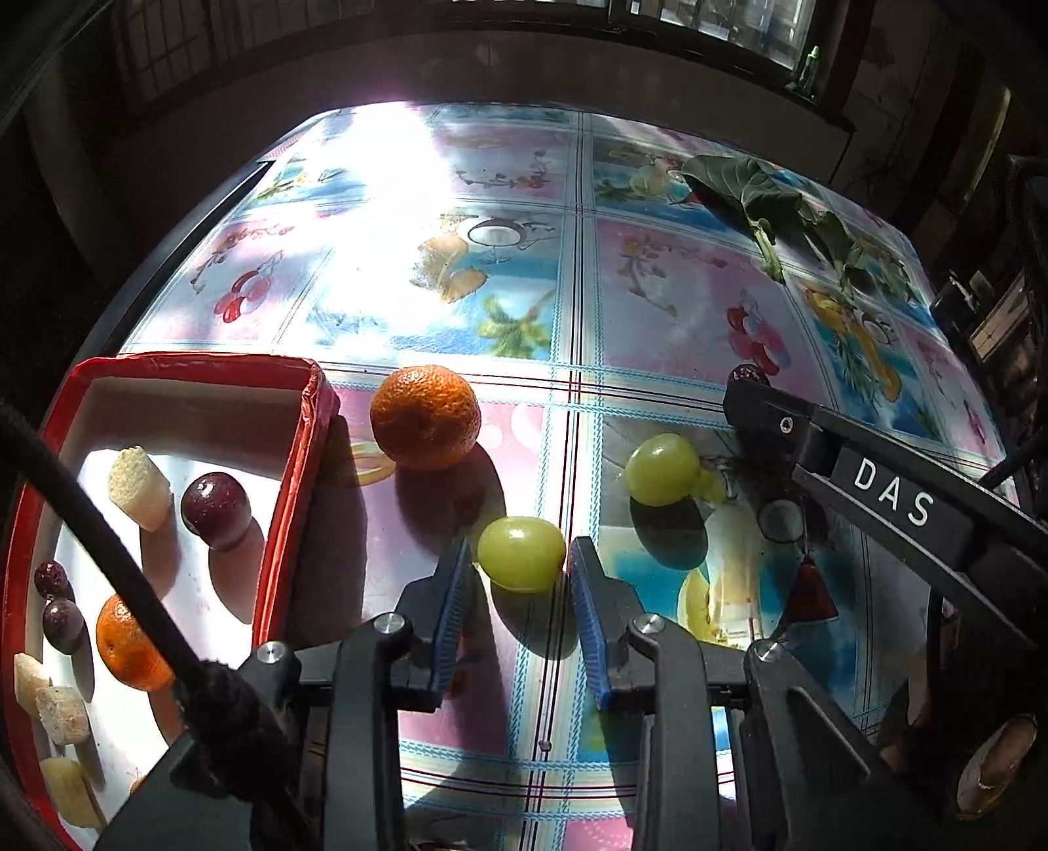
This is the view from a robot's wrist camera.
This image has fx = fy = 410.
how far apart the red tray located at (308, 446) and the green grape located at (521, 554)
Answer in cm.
roughly 7.2 cm

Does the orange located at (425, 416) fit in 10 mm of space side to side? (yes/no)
no

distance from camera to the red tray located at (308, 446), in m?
roughly 0.113 m

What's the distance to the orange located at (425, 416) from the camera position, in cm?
roughly 11.9 cm

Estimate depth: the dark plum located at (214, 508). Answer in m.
roughly 0.105 m

